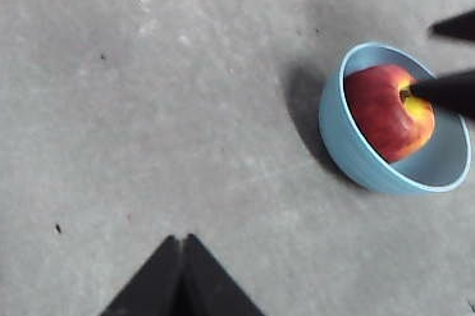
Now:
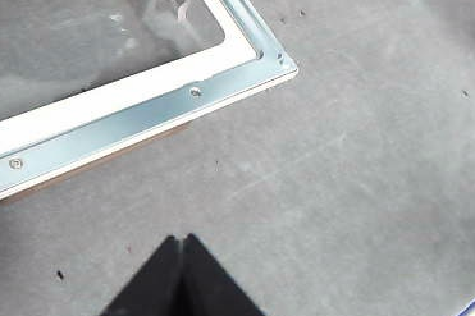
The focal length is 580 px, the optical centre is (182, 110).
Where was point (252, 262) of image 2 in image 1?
[247, 254]
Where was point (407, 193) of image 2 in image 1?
[399, 218]
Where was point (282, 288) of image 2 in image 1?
[273, 284]
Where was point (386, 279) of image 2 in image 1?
[372, 295]
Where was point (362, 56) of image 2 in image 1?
hidden
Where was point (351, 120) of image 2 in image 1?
hidden
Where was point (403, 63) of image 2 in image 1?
hidden
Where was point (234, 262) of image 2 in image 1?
[230, 251]
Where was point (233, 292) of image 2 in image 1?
on the gripper
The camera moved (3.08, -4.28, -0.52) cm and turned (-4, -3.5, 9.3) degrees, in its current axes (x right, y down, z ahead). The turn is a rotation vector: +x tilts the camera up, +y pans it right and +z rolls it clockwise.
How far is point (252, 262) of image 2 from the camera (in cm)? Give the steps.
Same point in image 1: (247, 254)
Lens distortion: small
Corrected for the turn = (247, 254) rotated by (4, 3.5, -9.3) degrees = (301, 198)
Shift in y = 198 − 262 = -64 px
Pixels from centre = 198 − 110 = 88 px
Depth = (focal length × move down − pixels from centre × move ahead) ÷ shift = (580 × (-4.28) − 88 × (-0.52)) ÷ (-64) = (-2482.4 − (-45.76)) ÷ (-64) = -2436.64 ÷ (-64) = 38.1 cm
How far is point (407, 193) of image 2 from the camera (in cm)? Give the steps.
Same point in image 1: (399, 218)
Lens distortion: small
Corrected for the turn = (399, 218) rotated by (4, 3.5, -9.3) degrees = (450, 139)
Shift in y = 139 − 193 = -54 px
Pixels from centre = 139 − 110 = 29 px
Depth = (focal length × move down − pixels from centre × move ahead) ÷ shift = (580 × (-4.28) − 29 × (-0.52)) ÷ (-54) = (-2482.4 − (-15.08)) ÷ (-54) = -2467.32 ÷ (-54) = 45.7 cm
